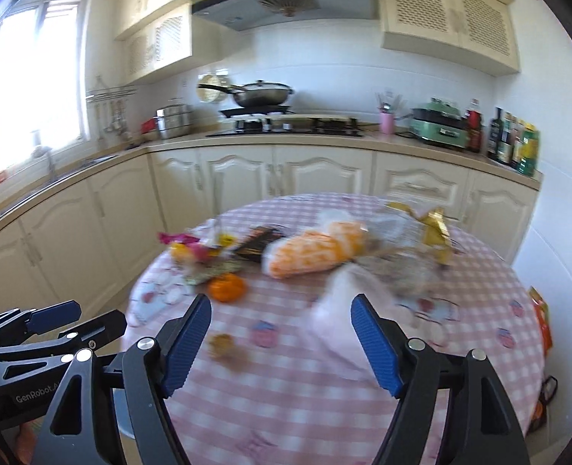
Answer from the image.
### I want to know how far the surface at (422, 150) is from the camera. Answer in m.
Relative to the camera, the surface at (422, 150) sits at a depth of 0.744 m.

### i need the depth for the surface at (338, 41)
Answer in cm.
The surface at (338, 41) has a depth from the camera of 105.5 cm.

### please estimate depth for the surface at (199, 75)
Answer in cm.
The camera sees the surface at (199, 75) at a depth of 142.3 cm.

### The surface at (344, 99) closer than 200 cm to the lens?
Yes.

